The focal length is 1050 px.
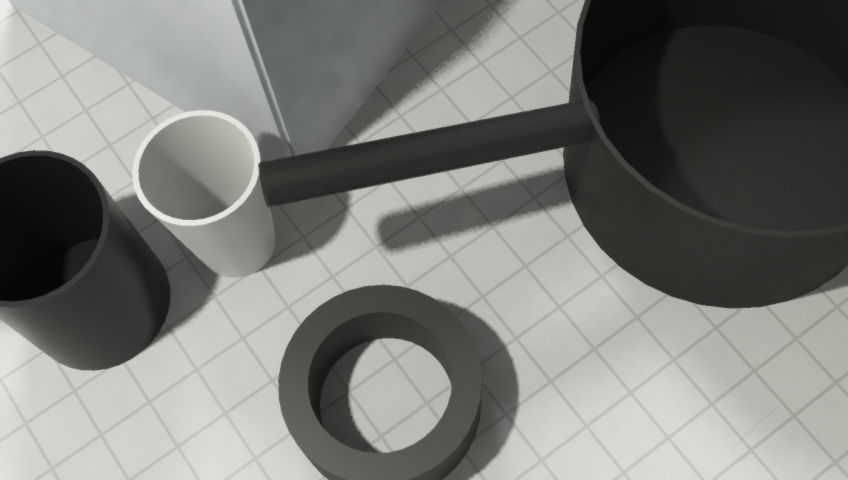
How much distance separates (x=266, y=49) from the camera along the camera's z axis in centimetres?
52.5

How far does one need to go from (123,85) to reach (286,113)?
16.0cm

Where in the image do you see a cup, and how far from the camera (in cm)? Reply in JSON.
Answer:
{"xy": [205, 184], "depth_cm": 61.3}

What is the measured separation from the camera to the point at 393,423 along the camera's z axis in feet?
1.95

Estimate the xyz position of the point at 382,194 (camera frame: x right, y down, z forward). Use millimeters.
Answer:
(-25, -28, 648)

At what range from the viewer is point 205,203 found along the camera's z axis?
626 millimetres

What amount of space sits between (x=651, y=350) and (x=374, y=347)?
159 millimetres

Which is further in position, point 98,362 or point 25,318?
point 98,362

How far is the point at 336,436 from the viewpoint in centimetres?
59.2

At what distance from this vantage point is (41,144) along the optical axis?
0.67m

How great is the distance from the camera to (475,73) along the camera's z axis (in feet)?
2.22

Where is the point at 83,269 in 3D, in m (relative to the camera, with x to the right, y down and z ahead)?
(-0.166, 0.014, 0.513)

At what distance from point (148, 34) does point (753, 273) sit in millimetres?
355

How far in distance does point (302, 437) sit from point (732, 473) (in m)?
0.23

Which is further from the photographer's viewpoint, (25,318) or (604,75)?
(604,75)

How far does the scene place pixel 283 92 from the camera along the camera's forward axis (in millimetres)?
567

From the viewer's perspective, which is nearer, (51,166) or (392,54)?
(51,166)

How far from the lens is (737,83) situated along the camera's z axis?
0.66 m
